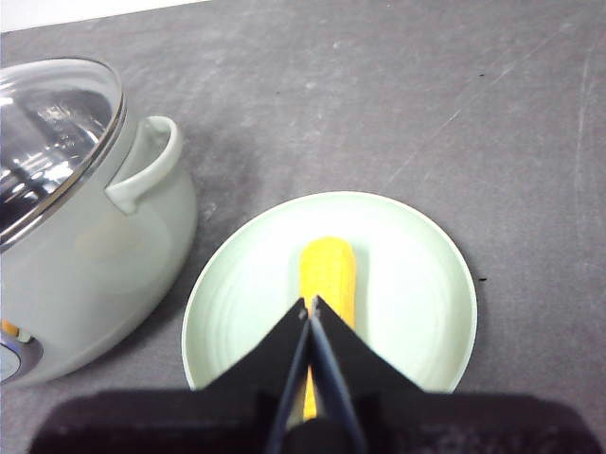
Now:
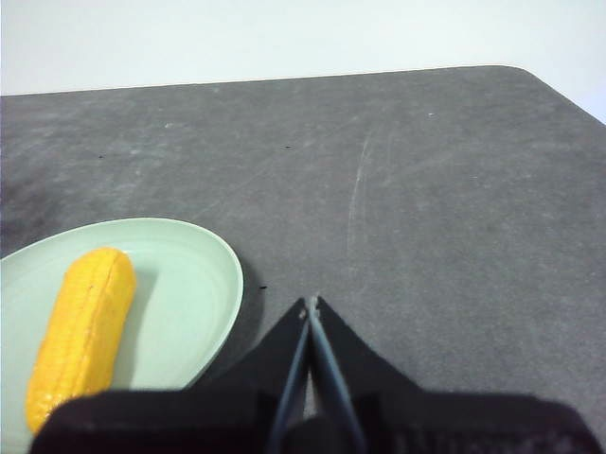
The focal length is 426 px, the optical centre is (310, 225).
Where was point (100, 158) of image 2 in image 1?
[278, 95]
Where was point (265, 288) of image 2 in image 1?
[485, 280]
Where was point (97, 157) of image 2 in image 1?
[274, 93]
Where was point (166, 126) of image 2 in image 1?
[334, 46]
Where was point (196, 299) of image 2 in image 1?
[415, 288]
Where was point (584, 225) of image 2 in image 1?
out of view
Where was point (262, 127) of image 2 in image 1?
[446, 43]
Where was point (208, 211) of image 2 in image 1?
[404, 171]
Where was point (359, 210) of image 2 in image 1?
[587, 178]
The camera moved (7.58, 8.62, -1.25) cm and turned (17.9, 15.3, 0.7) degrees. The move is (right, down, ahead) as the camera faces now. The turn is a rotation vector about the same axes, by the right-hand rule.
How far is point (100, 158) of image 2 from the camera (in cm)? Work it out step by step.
Same point in image 1: (278, 95)
Lens distortion: small
Corrected for the turn = (278, 95) rotated by (-17.9, -15.3, -0.7) degrees = (161, 230)
Shift in y = 230 - 158 = 72 px
Pixels from centre = 230 - 225 = 5 px
Depth = (focal length · move down - pixels from centre · move ahead) / shift = (426 · 8.62 - 5 · (-1.25)) / 72 = (3672.12 - (-6.25)) / 72 = 3678.37 / 72 = 51.1 cm
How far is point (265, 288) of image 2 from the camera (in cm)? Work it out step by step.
Same point in image 1: (485, 280)
Lens distortion: small
Corrected for the turn = (485, 280) rotated by (-17.9, -15.3, -0.7) degrees = (373, 415)
Shift in y = 415 - 288 = 127 px
Pixels from centre = 415 - 225 = 190 px
Depth = (focal length · move down - pixels from centre · move ahead) / shift = (426 · 8.62 - 190 · (-1.25)) / 127 = (3672.12 - (-237.5)) / 127 = 3909.62 / 127 = 30.8 cm
